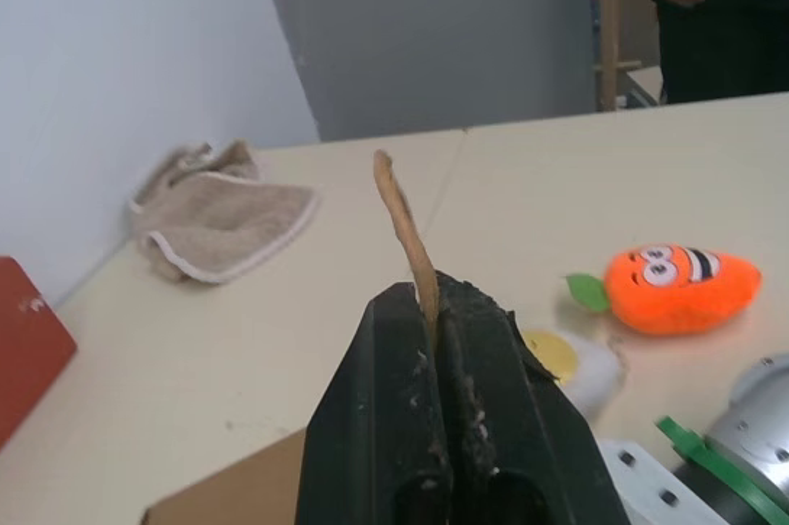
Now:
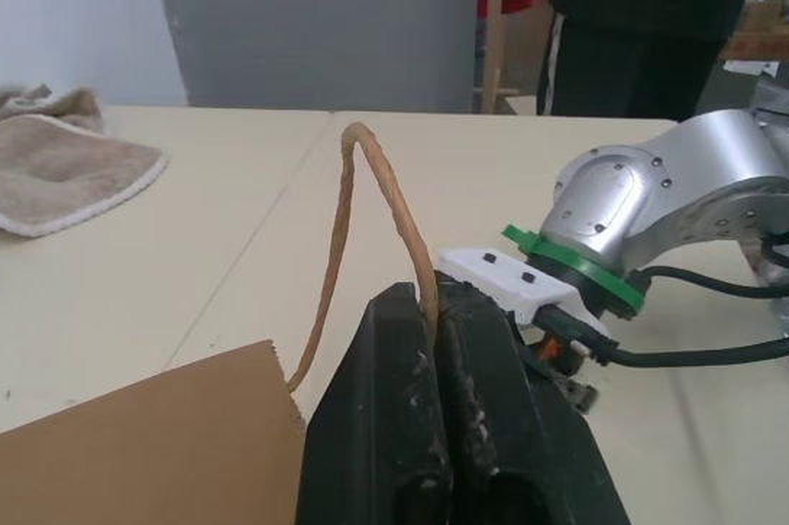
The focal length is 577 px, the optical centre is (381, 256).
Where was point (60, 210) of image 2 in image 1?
[237, 256]
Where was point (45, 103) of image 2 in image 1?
[209, 159]
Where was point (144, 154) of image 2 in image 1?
[298, 195]
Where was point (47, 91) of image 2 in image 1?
[207, 148]
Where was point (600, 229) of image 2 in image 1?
moved
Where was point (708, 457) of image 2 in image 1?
out of view
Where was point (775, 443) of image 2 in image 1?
out of view
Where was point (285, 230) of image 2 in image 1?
[439, 255]
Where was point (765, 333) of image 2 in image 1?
out of view
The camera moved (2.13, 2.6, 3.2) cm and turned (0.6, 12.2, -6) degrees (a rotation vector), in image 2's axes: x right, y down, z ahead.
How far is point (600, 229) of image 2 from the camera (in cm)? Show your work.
Match in image 1: it moved, so can't triangulate
Estimated depth ~ 27.0 cm
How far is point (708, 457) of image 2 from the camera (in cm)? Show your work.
Match in image 1: out of view, so can't triangulate
Estimated depth ~ 29.0 cm
